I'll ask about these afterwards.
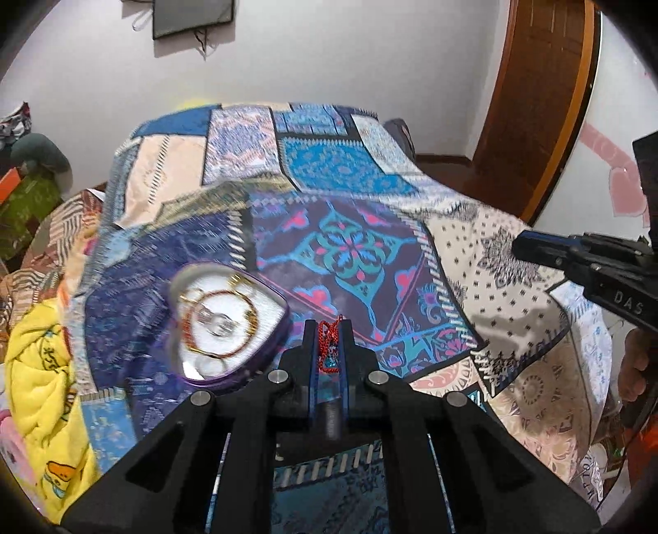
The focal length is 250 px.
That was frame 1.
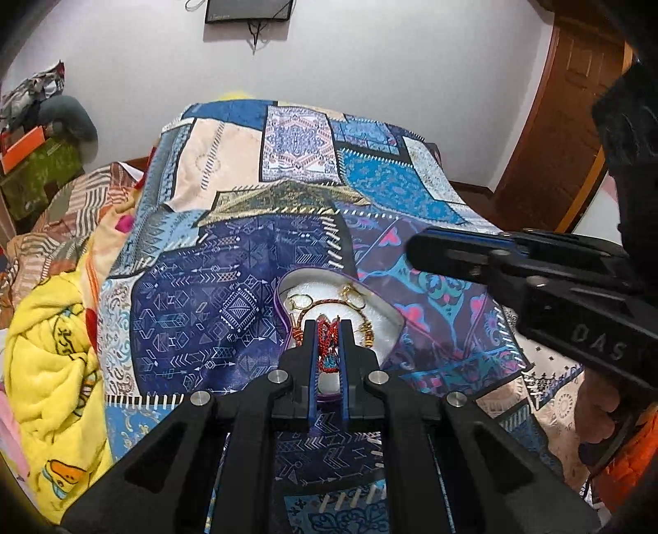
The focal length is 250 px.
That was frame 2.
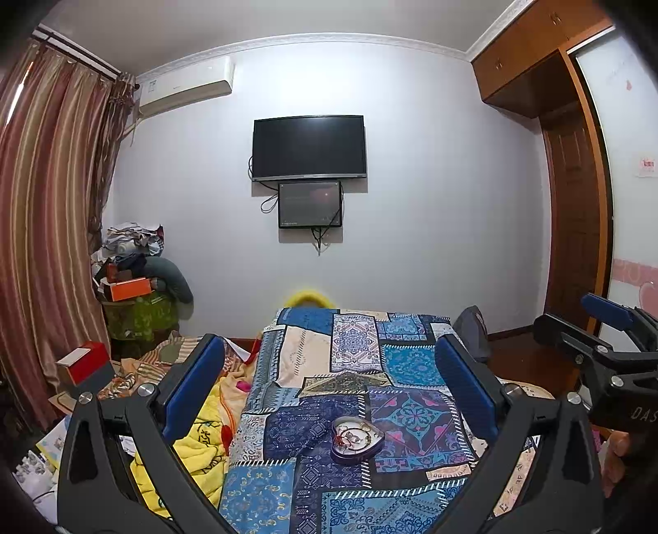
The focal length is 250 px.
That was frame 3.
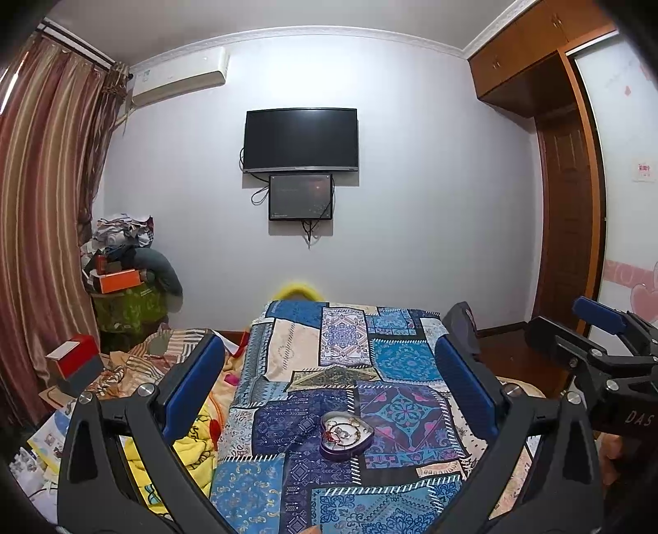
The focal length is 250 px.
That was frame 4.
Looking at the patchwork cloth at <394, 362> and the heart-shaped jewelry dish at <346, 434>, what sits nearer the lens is the heart-shaped jewelry dish.
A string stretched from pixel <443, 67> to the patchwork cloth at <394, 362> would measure 2.180 m.
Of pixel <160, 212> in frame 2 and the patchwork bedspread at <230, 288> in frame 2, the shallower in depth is the patchwork bedspread at <230, 288> in frame 2.
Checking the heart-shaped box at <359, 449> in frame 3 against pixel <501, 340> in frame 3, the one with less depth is the heart-shaped box at <359, 449> in frame 3.
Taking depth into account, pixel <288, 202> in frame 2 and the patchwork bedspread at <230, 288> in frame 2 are 0.153 m apart.
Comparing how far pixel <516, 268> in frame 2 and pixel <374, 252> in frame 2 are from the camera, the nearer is pixel <516, 268> in frame 2.
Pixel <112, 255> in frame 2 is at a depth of 0.263 m.
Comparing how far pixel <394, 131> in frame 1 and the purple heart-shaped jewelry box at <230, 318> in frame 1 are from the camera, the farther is pixel <394, 131> in frame 1.
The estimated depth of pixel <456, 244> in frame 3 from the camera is 1.661 m.
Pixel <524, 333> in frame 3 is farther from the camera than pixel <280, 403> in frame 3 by 1.265 m.
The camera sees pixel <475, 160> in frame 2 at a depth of 1.675 m.
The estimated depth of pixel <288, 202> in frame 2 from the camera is 0.309 m.
